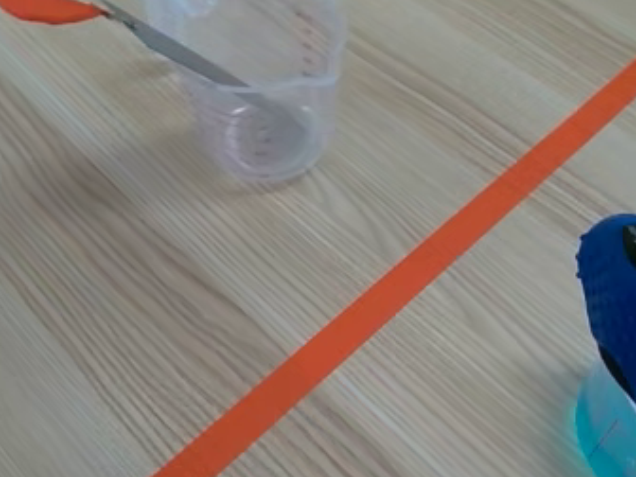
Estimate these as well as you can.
**Question:** Depth to the spot at pixel (415, 120), please.
**Answer:** About 0.455 m from the camera.

**Question:** what is distance of the spot at pixel (578, 324) to the camera
**Answer:** Its depth is about 0.373 m.

**Question:** Measure how far the spot at pixel (103, 74) and the spot at pixel (415, 120) are from each other.
**Answer:** Looks like 0.203 m.

**Question:** Range to the spot at pixel (582, 305)?
**Answer:** I'd say 0.380 m.

**Question:** Camera-to-spot at pixel (421, 275) range?
**Answer:** It's roughly 0.392 m from the lens.

**Question:** Using depth, how far is the spot at pixel (470, 12) from the spot at pixel (421, 275)?
**Answer:** It comes to 0.221 m.

**Question:** How far off is the spot at pixel (470, 12) from whoever took this picture?
**Answer:** That's 0.512 m.

**Question:** What's the depth to the spot at pixel (103, 74)?
**Answer:** Somewhere near 0.481 m.

